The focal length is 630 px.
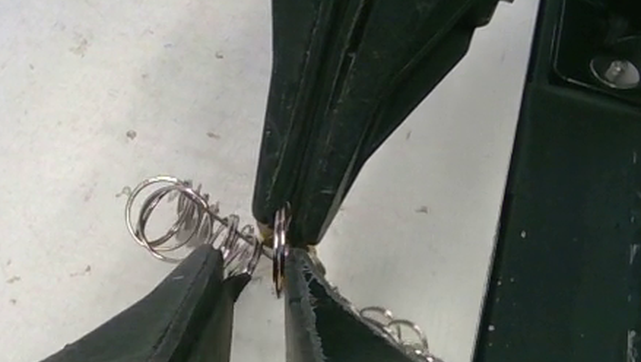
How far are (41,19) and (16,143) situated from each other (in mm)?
98

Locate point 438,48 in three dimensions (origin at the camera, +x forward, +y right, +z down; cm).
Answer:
(16.6, 3.0, -3.4)

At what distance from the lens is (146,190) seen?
12.12 inches

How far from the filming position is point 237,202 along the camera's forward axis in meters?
0.312

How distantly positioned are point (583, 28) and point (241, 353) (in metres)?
0.309

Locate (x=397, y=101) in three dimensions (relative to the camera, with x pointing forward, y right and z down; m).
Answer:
(0.162, 0.019, -0.020)

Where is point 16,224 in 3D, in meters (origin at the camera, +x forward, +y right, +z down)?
(0.287, -0.143, 0.020)

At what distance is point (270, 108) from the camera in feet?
0.480

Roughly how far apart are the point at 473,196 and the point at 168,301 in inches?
10.06

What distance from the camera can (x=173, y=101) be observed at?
0.346 meters

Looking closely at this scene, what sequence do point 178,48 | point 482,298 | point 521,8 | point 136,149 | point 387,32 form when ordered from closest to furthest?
point 387,32
point 482,298
point 136,149
point 178,48
point 521,8

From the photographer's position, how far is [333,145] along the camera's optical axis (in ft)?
0.474

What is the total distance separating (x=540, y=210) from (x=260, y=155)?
0.740 ft

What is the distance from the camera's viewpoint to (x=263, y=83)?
36.4 centimetres

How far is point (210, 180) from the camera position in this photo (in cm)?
31.8

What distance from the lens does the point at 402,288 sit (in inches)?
11.71

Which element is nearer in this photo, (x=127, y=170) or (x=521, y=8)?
(x=127, y=170)

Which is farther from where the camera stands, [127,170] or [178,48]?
[178,48]

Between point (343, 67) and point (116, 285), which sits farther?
point (116, 285)

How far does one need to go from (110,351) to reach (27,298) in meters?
0.211

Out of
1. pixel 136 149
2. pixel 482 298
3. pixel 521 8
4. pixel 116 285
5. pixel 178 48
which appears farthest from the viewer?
pixel 521 8

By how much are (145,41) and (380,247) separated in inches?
7.38

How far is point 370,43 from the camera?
135 millimetres
